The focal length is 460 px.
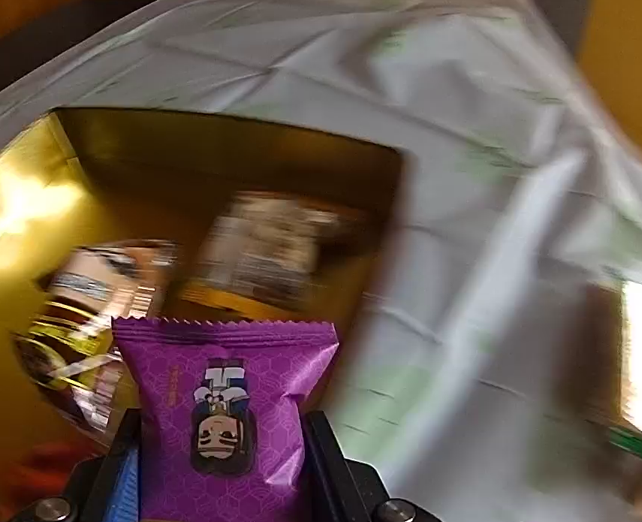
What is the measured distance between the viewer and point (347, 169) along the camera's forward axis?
263 millimetres

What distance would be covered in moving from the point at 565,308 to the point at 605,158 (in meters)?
0.157

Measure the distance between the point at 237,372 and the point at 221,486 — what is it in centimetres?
2.6

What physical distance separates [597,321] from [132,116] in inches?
12.67

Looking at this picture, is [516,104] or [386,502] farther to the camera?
[516,104]

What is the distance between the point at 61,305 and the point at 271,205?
0.386 feet

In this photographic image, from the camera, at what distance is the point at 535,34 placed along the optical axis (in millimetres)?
556

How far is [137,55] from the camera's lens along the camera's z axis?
452mm

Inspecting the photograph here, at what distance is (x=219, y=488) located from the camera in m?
0.086

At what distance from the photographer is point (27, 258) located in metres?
0.265

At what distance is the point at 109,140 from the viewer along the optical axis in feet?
1.012

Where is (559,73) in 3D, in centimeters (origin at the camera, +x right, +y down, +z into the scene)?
(29.7, -22.5, 47.4)

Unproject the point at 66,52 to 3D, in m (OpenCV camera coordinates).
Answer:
(-0.316, -0.284, 0.495)

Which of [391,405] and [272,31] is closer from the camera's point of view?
[391,405]

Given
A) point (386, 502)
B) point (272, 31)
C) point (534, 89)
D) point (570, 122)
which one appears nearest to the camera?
point (386, 502)

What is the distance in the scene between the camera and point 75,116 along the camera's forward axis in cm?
29.9

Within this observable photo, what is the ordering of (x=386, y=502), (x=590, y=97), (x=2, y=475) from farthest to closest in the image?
(x=590, y=97), (x=2, y=475), (x=386, y=502)

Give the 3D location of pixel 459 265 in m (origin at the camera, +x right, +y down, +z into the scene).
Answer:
(0.079, 0.001, 0.255)

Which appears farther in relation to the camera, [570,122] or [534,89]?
[534,89]

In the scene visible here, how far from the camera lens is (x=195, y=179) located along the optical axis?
0.995 ft

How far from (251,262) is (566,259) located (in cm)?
19.4

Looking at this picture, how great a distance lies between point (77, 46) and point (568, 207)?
0.582 meters

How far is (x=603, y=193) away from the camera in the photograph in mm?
290
